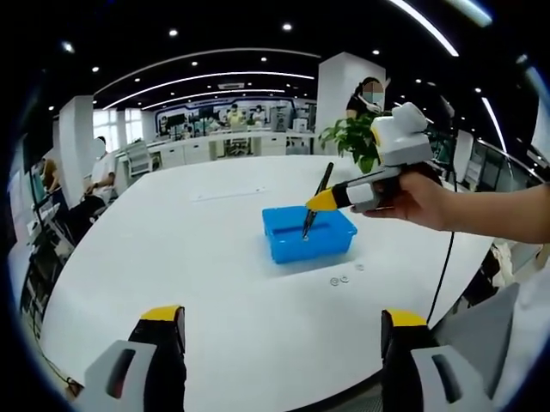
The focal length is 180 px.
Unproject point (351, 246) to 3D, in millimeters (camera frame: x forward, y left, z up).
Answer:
(368, -142, -55)

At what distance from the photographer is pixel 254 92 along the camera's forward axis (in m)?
4.105

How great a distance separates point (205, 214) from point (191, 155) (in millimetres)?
2130

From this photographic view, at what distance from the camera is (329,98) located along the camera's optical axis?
8.041 feet

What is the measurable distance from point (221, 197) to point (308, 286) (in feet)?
1.329

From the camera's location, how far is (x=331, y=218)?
419 mm

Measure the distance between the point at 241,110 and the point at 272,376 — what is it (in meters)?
5.417

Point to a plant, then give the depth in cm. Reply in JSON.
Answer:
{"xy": [352, 138], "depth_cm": 61.2}

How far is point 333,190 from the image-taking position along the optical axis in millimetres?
217

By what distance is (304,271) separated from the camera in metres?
0.309

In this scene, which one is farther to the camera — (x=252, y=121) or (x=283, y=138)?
(x=252, y=121)

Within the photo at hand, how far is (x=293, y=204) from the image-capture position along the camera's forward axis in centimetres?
52.4

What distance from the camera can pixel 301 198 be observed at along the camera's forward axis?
56.1 centimetres

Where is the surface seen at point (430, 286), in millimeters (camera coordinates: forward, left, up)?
(258, -293, -131)

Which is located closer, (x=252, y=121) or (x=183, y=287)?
(x=183, y=287)

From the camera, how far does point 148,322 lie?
0.063 metres

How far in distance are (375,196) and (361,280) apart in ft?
0.557

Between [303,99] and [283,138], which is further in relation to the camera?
[303,99]
